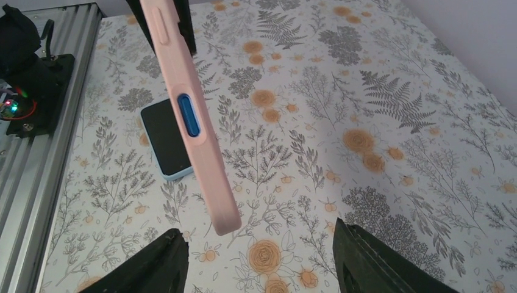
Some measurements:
(1) If you stood in front of the camera, facing it, which way, left or right, would you turn your head to look straight at the pink phone case at x=171, y=49?
Solution: right
(2) To get the pink phone case at x=171, y=49 out of the picture by the longest sideways route, do I slide it left or right?
Solution: right
